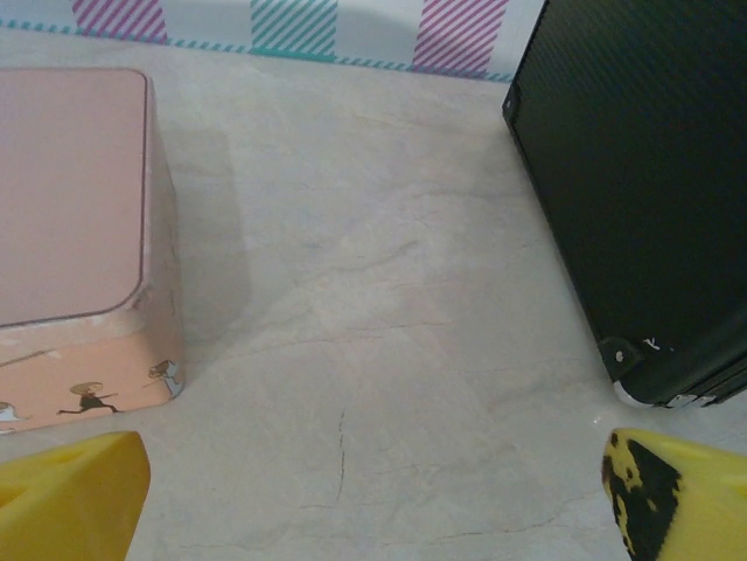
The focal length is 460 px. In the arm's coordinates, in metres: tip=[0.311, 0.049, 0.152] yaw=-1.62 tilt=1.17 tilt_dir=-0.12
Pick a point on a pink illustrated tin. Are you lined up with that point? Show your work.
Pink illustrated tin: pixel (91, 347)
Going straight down, the gripper lands: below the picture
Gap right in the picture ≈ -0.100 m
Gap up in the picture ≈ 0.062 m
Picture right, in the arm's axes = (cos(yaw), sin(yaw)) = (cos(-1.62), sin(-1.62)) = (-0.049, -0.999)
Picture up, in the arm's axes = (-sin(yaw), cos(yaw)) = (0.999, -0.049)
Move = gap right × picture right + gap up × picture up = -0.100 × (-0.049, -0.999) + 0.062 × (0.999, -0.049) = (0.067, 0.097) m
New position = tip + move = (0.311, 0.049) + (0.067, 0.097) = (0.378, 0.146) m
Length of the move = √(0.067² + 0.097²) = 0.118 m
Lined up (within 0.02 m)? 0.118 ≥ 0.02, so no
